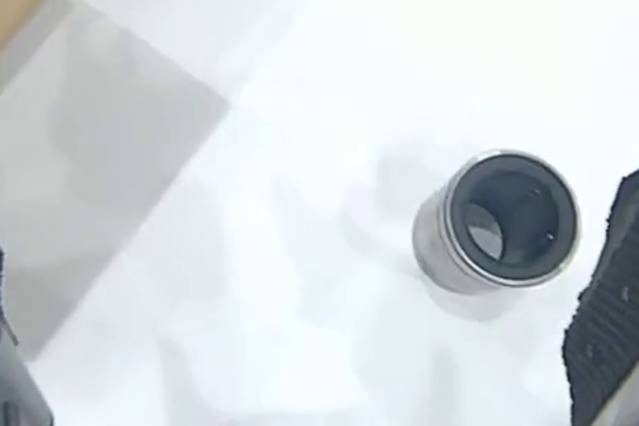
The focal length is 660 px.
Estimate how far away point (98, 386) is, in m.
0.29
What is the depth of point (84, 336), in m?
0.30
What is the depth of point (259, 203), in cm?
31.6
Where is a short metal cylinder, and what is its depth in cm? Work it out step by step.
Location: (505, 226)
Opposite edges: (485, 157), (504, 288)
Apparent span = √((504 − 485)² + (288 − 157)²) = 132 px
Real span ≈ 4.9 cm
Depth = focal length × real span ÷ apparent span = 660 × 4.9 ÷ 132 = 24.5 cm
